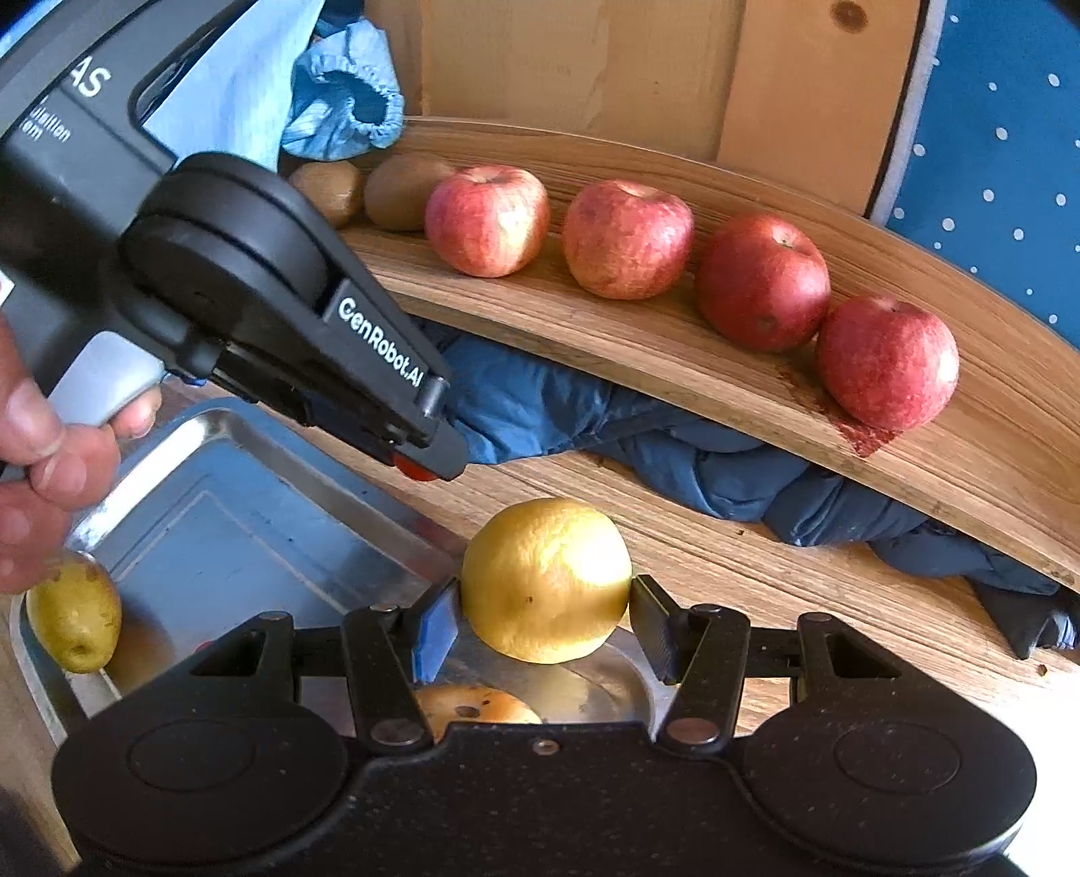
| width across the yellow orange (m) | 0.046 |
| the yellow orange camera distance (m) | 0.123 |
